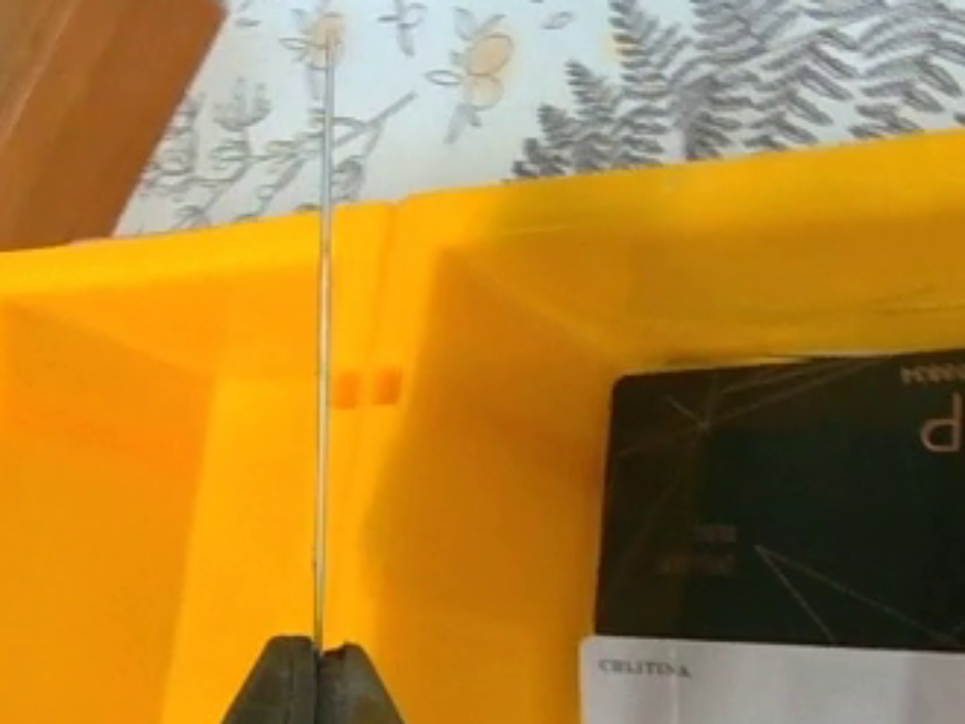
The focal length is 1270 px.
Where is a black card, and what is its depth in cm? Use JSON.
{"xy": [846, 490], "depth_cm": 22.5}
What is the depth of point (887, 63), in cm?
25.2
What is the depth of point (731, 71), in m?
0.273
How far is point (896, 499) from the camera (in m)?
0.220
